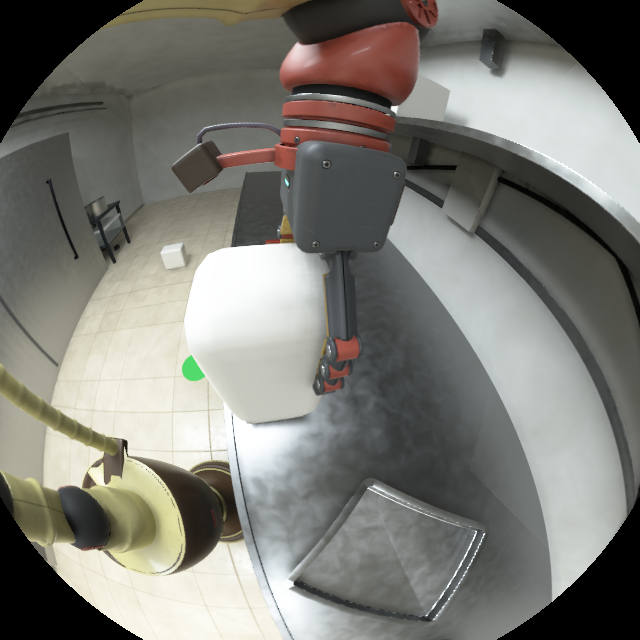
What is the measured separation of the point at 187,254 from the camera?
2537 millimetres

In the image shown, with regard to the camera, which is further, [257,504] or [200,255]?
[200,255]

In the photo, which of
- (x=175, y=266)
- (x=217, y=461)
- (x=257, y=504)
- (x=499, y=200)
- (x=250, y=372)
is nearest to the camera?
(x=250, y=372)

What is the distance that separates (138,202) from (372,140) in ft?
21.62

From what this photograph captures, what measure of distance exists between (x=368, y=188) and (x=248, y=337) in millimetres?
109

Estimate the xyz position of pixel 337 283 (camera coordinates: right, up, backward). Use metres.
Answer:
(0.010, 0.020, -0.120)

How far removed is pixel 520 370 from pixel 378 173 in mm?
1096

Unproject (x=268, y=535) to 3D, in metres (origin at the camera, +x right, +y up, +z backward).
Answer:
(-0.132, -0.554, -0.360)

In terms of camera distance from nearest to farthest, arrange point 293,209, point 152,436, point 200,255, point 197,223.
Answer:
point 293,209, point 152,436, point 200,255, point 197,223

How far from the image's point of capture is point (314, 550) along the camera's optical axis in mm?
319

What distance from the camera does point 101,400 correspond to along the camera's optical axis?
1.14 meters

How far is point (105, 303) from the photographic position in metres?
1.81

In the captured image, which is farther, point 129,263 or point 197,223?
point 197,223

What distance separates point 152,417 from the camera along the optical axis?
1.20 m

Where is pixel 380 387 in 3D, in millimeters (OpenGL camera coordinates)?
(203, -226, -696)

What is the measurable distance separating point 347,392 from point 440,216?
1.11 m

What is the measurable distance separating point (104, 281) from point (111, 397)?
6.538 ft

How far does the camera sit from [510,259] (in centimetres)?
68.0

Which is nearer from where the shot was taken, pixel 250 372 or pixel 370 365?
pixel 250 372

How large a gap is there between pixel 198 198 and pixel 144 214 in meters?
1.40

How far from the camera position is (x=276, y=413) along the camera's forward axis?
24.5 cm

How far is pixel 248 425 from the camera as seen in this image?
56.6 centimetres

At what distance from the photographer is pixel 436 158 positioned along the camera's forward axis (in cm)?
93.3
